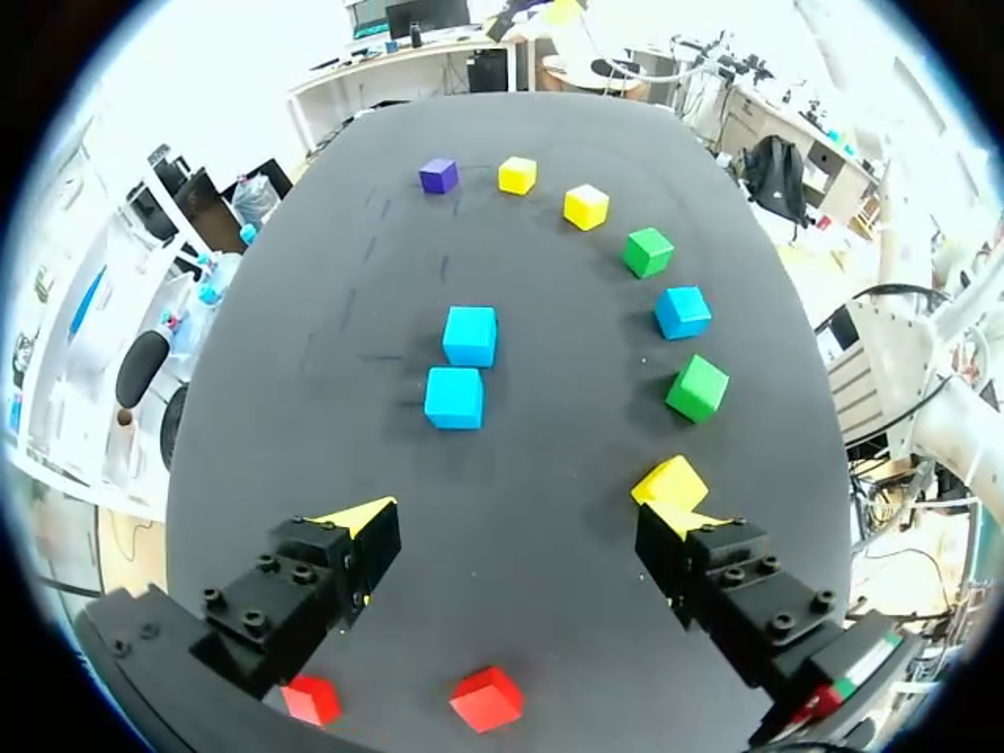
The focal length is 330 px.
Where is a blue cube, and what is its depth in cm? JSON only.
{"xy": [455, 391], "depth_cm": 19.2}
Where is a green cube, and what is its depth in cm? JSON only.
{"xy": [698, 388], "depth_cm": 19.0}
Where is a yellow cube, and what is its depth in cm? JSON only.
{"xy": [587, 204], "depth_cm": 26.1}
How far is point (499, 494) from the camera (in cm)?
19.7
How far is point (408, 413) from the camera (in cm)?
21.9
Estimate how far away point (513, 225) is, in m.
0.293
